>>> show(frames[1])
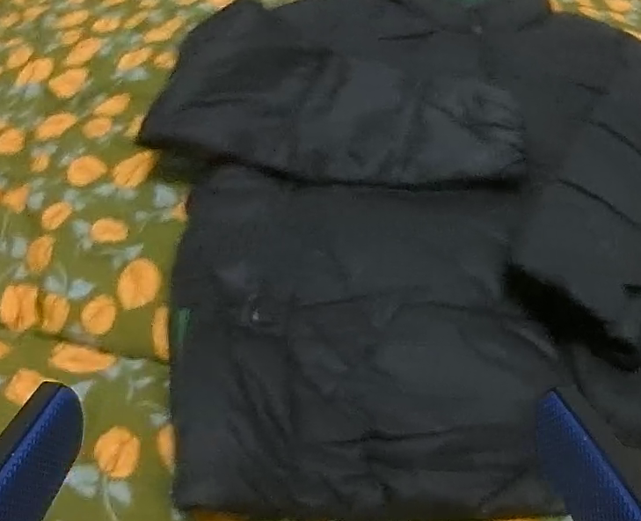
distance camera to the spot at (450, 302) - 0.34 m
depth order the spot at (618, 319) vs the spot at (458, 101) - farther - The spot at (458, 101)
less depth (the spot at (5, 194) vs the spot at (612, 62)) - The spot at (5, 194)
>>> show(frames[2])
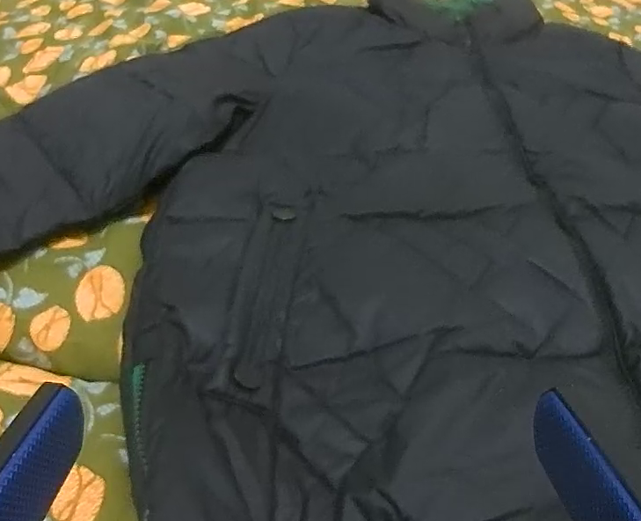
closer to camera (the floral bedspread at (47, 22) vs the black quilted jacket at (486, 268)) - The black quilted jacket
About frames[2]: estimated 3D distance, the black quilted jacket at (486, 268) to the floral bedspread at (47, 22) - 0.62 m
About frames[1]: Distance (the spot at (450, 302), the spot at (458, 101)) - 0.20 m
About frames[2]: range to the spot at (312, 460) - 0.23 m
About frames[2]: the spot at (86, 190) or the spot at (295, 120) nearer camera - The spot at (86, 190)
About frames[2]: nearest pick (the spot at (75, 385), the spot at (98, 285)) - The spot at (75, 385)
